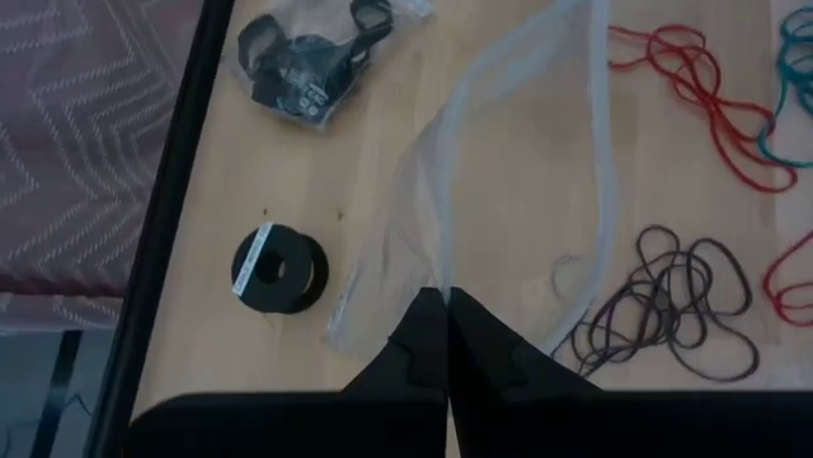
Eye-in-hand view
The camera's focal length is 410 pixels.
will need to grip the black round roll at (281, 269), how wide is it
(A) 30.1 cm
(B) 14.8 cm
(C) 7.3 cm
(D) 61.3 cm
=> (C)
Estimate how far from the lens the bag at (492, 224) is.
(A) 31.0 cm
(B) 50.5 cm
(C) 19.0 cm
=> (A)
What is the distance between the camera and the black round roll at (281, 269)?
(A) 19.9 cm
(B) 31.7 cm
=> (B)
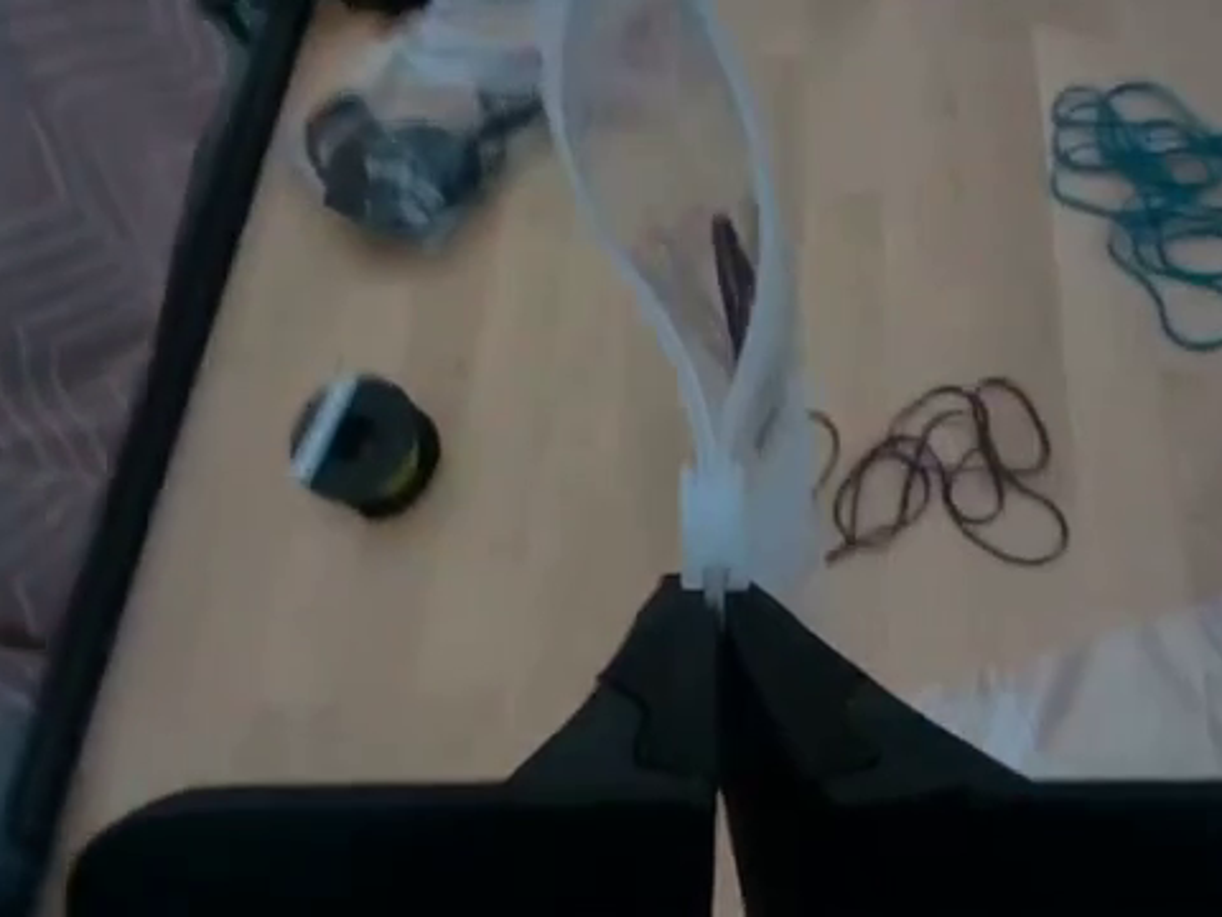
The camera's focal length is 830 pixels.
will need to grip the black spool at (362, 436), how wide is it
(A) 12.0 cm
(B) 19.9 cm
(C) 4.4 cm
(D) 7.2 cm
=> (D)
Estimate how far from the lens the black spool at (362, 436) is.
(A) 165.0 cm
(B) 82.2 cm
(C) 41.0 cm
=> (C)
